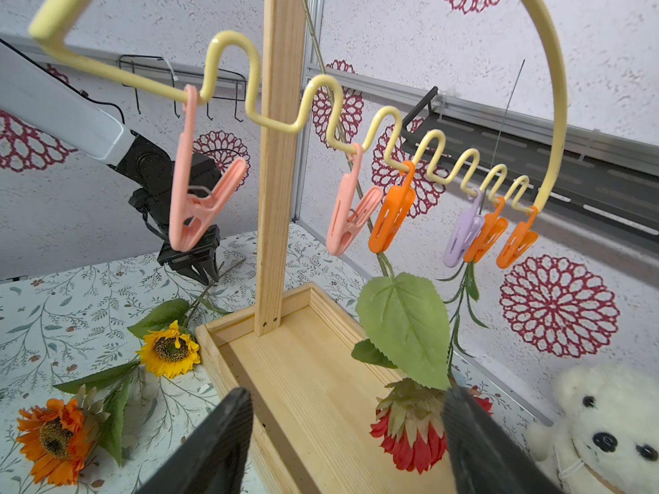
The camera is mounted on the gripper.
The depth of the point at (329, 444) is 40 cm.
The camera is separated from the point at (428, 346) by 20 cm.
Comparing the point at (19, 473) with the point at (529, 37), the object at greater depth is the point at (529, 37).
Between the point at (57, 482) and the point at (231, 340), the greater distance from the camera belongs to the point at (231, 340).
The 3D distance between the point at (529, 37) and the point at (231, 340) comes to 67 cm.
